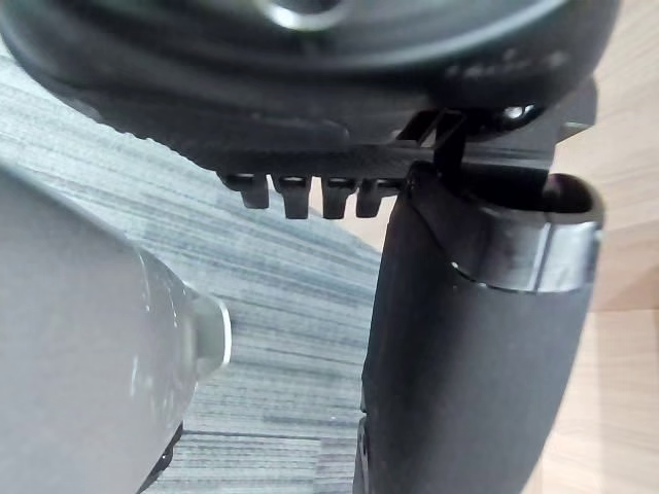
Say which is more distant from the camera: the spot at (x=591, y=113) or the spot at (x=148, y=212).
the spot at (x=148, y=212)
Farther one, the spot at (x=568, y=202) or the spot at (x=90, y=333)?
the spot at (x=90, y=333)
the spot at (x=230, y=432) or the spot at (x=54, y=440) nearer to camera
the spot at (x=54, y=440)
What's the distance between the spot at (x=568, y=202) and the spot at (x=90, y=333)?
10.9 centimetres
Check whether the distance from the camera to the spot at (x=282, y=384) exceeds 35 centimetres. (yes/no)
yes
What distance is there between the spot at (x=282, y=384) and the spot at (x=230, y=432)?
9.5 centimetres
